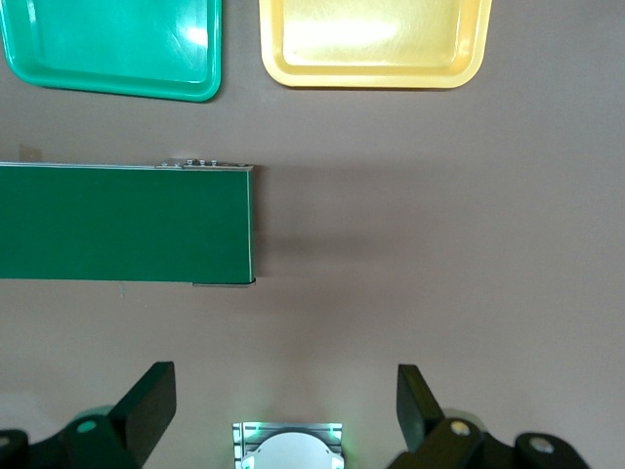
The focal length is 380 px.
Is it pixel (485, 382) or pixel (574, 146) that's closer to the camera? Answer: pixel (574, 146)
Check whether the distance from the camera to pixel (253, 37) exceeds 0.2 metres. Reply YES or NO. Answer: YES
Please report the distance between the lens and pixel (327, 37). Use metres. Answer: approximately 0.460 metres
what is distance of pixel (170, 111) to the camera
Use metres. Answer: approximately 0.490 metres
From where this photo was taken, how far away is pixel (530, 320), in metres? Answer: approximately 0.605 metres
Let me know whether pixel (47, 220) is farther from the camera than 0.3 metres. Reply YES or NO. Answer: YES
